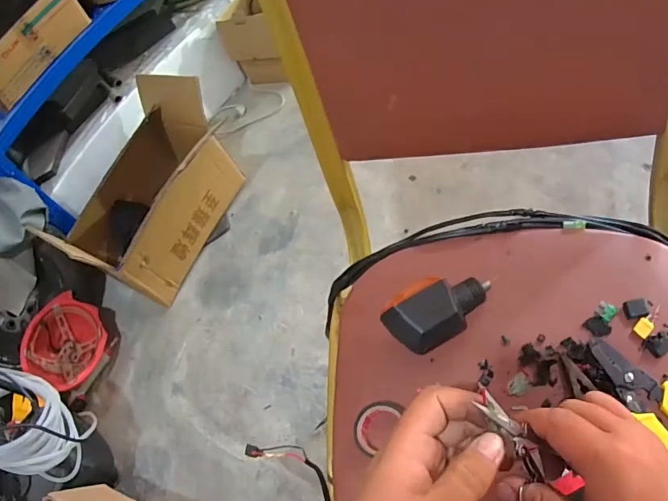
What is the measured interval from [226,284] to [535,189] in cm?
72.2

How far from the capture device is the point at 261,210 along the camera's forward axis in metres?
1.23

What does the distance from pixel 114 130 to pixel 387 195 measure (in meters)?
0.79

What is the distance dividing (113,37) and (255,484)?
49.11 inches

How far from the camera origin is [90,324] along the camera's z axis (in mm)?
1169

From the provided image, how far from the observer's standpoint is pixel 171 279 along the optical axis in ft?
3.82

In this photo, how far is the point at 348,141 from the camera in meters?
0.59

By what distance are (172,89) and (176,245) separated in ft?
1.23

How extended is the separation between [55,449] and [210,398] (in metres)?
0.37

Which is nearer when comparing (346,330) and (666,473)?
(666,473)

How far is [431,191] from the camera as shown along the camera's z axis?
42.84 inches

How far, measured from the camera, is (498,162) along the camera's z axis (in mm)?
1076

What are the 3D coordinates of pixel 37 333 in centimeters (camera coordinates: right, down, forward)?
(-76.8, 15.9, 108.1)

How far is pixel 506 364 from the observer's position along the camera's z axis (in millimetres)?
420

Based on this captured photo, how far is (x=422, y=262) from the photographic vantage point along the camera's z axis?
1.666 feet

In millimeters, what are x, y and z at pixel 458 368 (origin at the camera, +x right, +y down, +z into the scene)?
(113, 107, 432)

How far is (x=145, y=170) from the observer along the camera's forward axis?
49.58 inches

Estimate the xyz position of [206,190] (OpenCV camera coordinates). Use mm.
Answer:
(-318, -154, 1186)

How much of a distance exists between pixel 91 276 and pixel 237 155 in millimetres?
513
